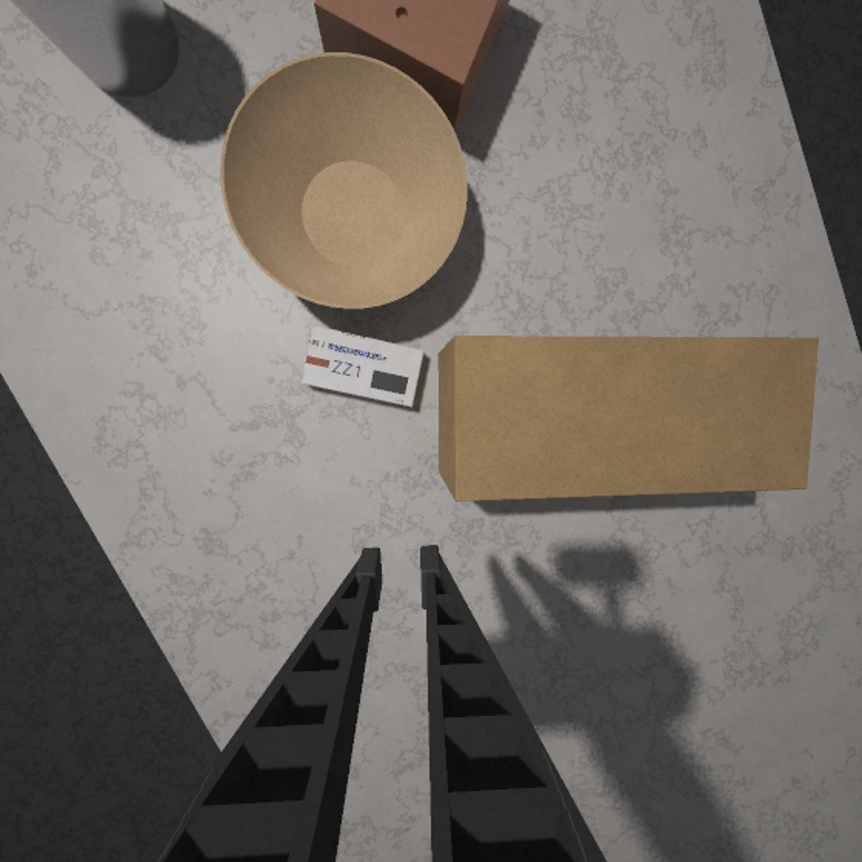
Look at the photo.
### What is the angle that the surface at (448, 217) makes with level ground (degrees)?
roughly 51°

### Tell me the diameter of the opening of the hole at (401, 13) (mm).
roughly 8 millimeters

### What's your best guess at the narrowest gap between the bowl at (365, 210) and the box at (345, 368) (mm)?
roughly 31 millimeters

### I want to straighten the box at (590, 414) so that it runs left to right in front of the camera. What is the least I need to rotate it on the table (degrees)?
roughly 1°

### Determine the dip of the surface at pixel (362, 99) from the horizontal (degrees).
roughly 48°

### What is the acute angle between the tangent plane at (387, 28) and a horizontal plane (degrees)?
roughly 0°

